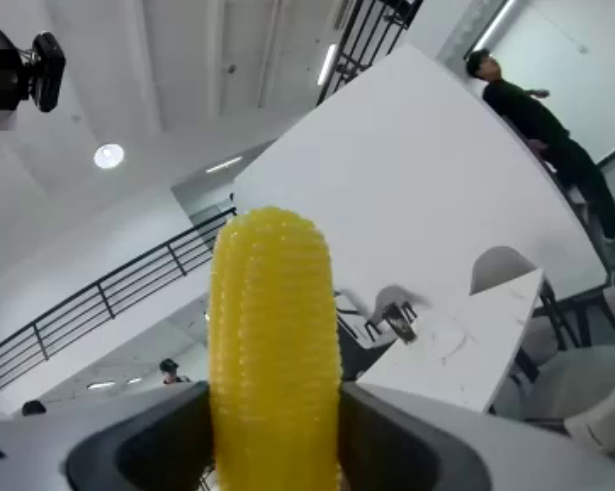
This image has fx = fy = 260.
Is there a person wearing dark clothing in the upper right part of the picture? Yes, a person in dark clothing is visible there.
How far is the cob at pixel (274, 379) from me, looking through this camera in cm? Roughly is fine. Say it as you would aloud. Seven centimetres.
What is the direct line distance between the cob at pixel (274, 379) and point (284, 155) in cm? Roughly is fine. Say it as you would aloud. Three hundred thirteen centimetres.
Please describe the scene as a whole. A yellow corn cob stands in the foreground between two dark, blurred gripper fingers. Behind it is a tilted view of a bright interior with a large white panel, a white table, grey chairs and dark railings. A person in dark clothing is at the upper right, and other people are partly visible at the lower left.
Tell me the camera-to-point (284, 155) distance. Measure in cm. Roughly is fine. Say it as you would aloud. Two hundred ninety-nine centimetres.
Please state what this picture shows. The picture shows a yellow corn cob held upright between the dark fingers of a gripper, with a bright white indoor space tilted behind it.
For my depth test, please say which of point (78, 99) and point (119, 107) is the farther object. Point (119, 107).
